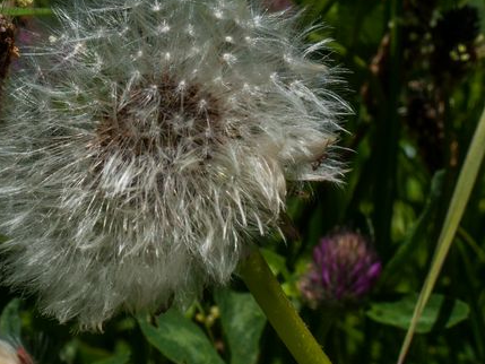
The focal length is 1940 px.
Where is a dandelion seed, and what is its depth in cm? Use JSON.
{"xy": [149, 144], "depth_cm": 22.3}
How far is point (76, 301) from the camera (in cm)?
22.2
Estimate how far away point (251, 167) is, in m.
0.22
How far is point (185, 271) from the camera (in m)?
0.22
